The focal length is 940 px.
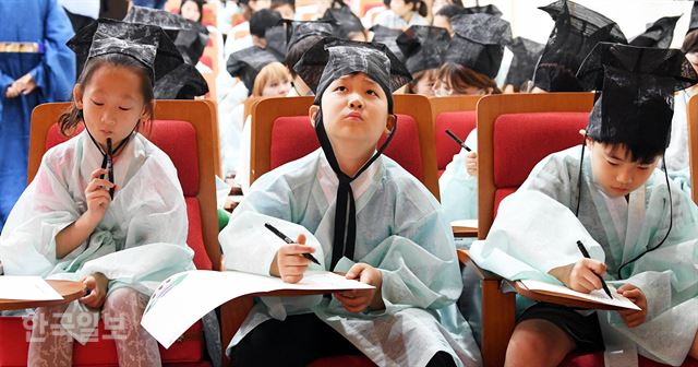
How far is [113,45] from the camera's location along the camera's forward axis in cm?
231

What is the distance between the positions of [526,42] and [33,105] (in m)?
2.95

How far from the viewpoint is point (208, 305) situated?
183 cm

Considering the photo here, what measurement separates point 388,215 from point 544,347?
0.51 metres

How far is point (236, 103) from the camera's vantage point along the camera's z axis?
6129mm

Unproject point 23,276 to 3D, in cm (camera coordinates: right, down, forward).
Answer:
(-72, 21, 209)

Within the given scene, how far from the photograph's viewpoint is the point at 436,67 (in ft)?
17.4

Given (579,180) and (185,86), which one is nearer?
(579,180)

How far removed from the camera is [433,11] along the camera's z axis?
673 centimetres

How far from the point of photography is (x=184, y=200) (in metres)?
2.44

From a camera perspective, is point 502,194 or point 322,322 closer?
point 322,322

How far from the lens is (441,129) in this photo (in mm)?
3727

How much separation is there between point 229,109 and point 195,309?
4329 mm

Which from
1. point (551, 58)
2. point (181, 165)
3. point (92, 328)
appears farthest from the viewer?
point (551, 58)

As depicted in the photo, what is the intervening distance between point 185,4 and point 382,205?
173 inches

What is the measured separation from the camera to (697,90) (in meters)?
3.93

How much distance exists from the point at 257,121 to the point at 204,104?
0.17 meters

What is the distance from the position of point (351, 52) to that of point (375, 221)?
42cm

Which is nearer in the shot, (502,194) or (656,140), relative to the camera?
(656,140)

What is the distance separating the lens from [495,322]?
86.0 inches

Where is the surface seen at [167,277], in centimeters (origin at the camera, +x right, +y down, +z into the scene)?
(-42, 22, 219)

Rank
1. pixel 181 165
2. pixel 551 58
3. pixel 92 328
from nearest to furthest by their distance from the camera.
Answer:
pixel 92 328
pixel 181 165
pixel 551 58

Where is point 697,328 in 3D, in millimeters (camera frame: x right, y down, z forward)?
(786, 326, 2119)
